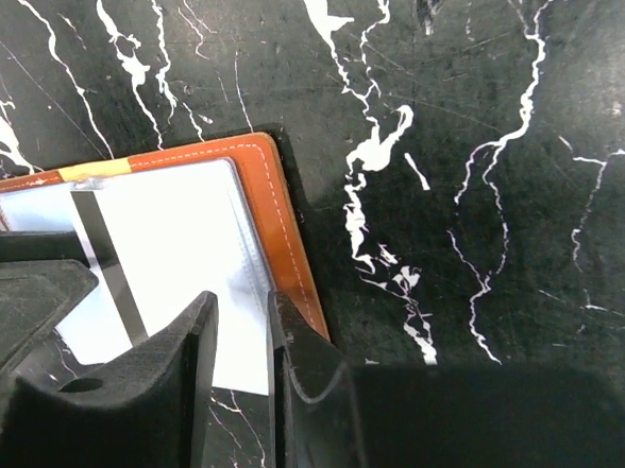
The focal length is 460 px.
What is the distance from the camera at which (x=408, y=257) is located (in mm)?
137

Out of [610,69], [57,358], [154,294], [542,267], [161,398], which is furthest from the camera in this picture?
[57,358]

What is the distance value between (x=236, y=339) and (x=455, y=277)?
84 mm

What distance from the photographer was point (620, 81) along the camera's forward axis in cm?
9.9

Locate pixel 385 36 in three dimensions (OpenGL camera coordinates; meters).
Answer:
(0.017, 0.046, -0.111)

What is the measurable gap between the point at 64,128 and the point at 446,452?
0.182 metres

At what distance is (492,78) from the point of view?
107mm

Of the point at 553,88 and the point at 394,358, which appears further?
the point at 394,358

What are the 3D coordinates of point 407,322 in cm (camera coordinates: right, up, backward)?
(3.0, -2.8, -14.9)

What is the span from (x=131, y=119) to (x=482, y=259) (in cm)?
12.0

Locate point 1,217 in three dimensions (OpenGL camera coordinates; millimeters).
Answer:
(-153, 9, -211)

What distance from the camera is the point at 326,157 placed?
0.434ft

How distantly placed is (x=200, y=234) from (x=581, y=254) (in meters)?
0.109

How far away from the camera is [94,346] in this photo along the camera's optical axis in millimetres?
226

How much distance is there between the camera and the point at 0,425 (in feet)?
0.110

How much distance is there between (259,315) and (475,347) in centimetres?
7.1

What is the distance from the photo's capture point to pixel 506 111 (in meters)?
0.109

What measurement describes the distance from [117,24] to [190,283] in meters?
0.090

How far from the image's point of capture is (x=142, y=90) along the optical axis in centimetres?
14.6

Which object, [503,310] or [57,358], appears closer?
[503,310]

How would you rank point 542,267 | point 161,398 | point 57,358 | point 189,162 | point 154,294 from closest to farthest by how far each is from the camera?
point 161,398
point 542,267
point 189,162
point 154,294
point 57,358

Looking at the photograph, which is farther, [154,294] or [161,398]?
[154,294]

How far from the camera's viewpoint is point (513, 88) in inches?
4.19
